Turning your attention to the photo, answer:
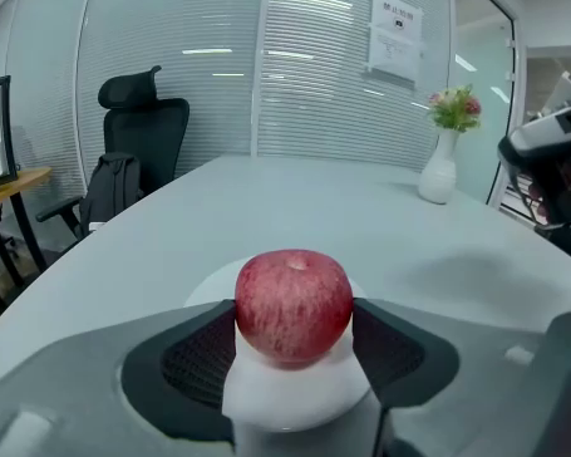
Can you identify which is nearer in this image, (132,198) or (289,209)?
(289,209)

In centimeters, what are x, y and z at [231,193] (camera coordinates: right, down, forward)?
(-12.0, -7.5, 40.8)

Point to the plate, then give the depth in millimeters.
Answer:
(205,288), 163 millimeters

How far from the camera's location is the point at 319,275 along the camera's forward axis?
0.094 m

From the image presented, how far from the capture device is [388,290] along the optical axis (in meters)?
0.180

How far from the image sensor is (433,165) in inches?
16.08

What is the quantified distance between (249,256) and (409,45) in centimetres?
132.0

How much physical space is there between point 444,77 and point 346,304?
1.473m

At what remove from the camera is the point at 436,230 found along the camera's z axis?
0.296 metres

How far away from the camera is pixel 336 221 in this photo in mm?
314

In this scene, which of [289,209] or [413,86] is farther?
[413,86]

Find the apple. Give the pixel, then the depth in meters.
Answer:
[294,308], 0.084 meters

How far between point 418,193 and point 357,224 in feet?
1.170

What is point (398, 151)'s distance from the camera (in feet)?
3.072

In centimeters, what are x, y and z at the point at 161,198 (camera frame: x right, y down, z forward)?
(-26.4, -5.7, 36.5)

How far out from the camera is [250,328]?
0.090 metres

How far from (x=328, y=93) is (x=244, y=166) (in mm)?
574

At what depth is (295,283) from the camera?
0.090 meters

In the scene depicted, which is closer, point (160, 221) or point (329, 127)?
point (160, 221)
